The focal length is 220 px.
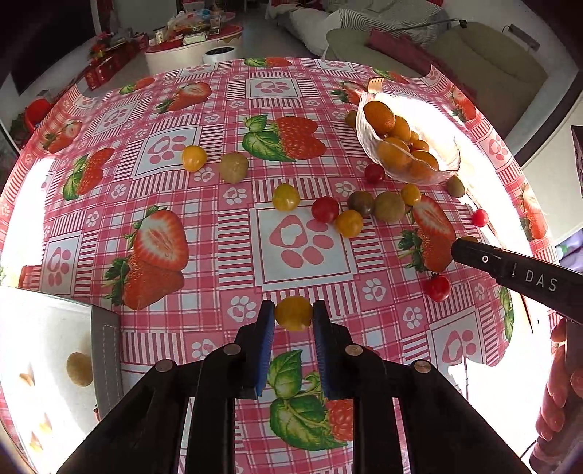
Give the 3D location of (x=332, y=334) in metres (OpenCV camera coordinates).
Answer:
(0.015, 0.034, 0.085)

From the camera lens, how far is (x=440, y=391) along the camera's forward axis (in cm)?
4.7

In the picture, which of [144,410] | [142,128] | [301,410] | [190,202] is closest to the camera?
[144,410]

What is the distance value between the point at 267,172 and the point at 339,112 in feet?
0.473

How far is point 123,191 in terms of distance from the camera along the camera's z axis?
170mm

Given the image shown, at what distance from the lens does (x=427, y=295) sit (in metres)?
0.162

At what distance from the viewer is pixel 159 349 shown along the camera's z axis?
125 mm

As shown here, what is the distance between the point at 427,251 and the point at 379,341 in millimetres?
94

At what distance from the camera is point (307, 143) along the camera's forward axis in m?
0.213

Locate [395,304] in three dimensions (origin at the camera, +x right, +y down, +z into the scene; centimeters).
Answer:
(7.8, 4.2, 15.6)

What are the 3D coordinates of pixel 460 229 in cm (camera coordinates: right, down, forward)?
(18.0, -2.2, 19.5)

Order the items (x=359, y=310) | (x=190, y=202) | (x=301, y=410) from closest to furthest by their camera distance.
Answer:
(x=301, y=410)
(x=359, y=310)
(x=190, y=202)

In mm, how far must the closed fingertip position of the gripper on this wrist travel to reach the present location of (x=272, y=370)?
46

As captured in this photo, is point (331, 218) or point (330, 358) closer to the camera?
point (330, 358)

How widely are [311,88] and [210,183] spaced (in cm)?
21.7

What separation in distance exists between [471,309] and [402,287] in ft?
0.288

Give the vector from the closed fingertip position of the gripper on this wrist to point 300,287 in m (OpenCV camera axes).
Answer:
(0.005, -0.008, 0.025)

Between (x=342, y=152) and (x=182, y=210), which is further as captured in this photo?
(x=342, y=152)

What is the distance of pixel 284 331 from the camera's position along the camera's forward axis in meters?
0.142

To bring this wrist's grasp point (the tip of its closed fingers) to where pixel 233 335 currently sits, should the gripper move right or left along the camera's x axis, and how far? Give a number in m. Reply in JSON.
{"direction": "left", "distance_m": 0.039}

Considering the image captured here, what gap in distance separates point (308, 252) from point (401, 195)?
0.108 metres

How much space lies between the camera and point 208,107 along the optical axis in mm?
228

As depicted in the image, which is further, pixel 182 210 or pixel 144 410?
pixel 182 210

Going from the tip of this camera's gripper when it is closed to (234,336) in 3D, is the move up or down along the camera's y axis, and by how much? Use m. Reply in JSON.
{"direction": "down", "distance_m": 0.023}

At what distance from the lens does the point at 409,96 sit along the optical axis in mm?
302

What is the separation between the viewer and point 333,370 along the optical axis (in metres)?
0.066

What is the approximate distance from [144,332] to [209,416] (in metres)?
0.120
